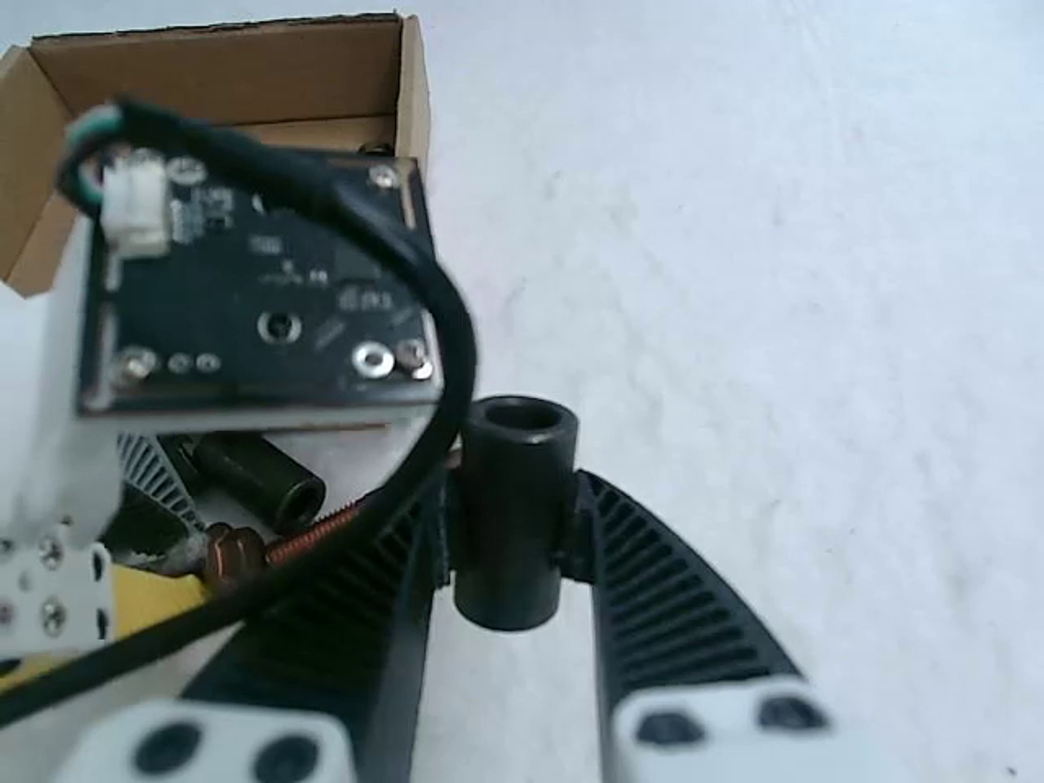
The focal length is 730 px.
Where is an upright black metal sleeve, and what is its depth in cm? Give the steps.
Location: (514, 563)
Opposite edges: (492, 628), (528, 396)
Apparent size = √((528 − 492)² + (628 − 396)²) = 235 px
Real size ≈ 4.3 cm
Distance from the camera = focal length × real size / apparent size = 730 × 4.3 / 235 = 13.4 cm
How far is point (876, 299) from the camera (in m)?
0.255
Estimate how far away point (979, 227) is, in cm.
27.4
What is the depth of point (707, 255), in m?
0.271
